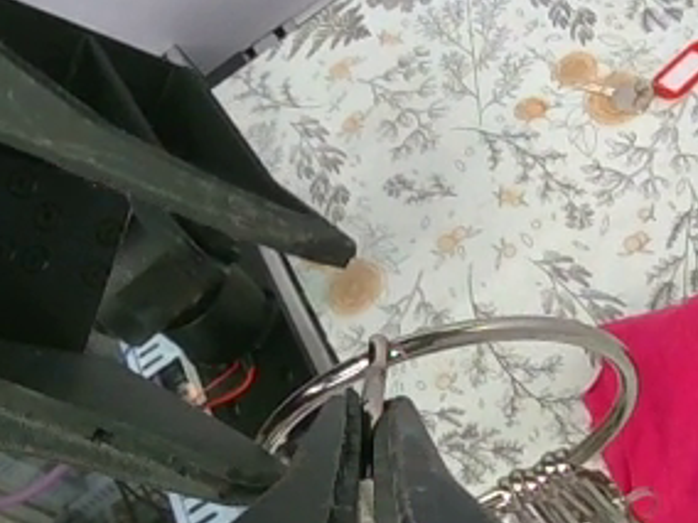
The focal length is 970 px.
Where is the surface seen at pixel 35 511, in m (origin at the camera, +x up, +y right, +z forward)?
(-0.167, -0.208, 0.638)

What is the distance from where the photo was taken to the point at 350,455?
11.5cm

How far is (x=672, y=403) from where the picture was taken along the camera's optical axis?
459 mm

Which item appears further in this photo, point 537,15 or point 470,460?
point 537,15

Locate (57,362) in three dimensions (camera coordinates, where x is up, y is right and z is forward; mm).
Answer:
(-20, -56, 186)

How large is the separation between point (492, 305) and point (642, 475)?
0.144 meters

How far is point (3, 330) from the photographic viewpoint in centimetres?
20.1

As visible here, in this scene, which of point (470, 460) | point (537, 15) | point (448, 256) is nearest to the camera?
point (470, 460)

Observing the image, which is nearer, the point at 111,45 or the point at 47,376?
the point at 47,376

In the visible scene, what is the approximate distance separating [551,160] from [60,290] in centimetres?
43.5

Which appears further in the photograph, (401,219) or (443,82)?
(443,82)

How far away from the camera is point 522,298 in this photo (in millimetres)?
554

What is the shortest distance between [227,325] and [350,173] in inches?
5.90

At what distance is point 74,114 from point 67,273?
0.059 metres

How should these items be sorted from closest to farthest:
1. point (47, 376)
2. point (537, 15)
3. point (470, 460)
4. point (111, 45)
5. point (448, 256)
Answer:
point (47, 376), point (111, 45), point (470, 460), point (448, 256), point (537, 15)

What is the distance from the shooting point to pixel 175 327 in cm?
56.3

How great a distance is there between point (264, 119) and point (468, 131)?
172mm

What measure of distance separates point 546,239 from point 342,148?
178mm

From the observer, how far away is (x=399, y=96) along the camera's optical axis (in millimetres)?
681

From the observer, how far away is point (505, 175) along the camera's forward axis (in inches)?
23.77

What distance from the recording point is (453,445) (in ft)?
1.723

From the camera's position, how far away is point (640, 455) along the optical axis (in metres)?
0.456

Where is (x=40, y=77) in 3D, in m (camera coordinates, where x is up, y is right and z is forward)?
(0.030, -0.051, 0.161)
